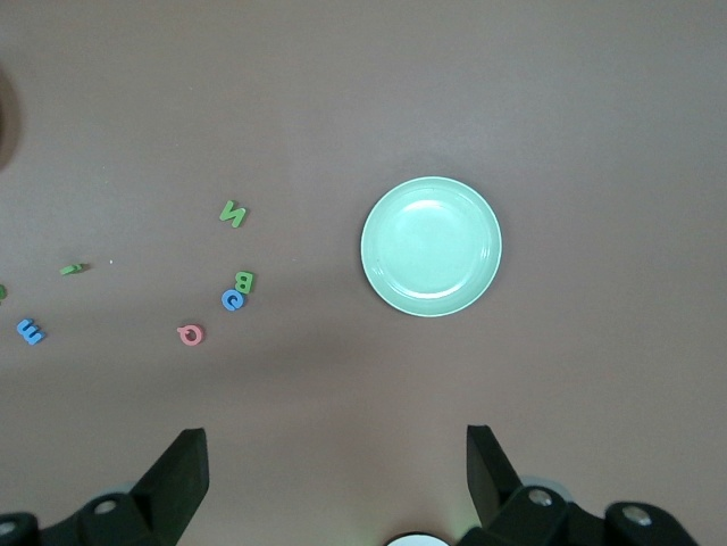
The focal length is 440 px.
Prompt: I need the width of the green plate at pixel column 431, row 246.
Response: 20.0 centimetres

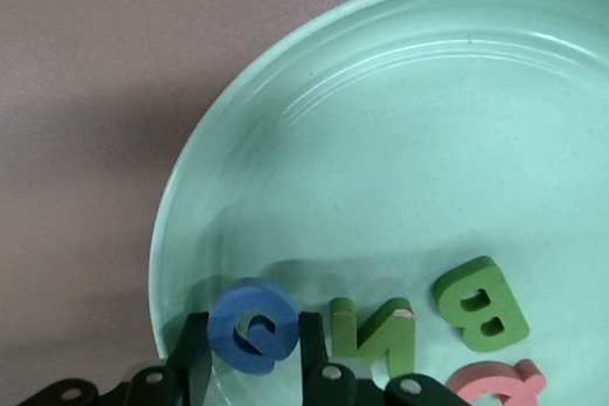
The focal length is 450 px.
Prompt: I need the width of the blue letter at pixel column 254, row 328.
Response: 3.0 centimetres

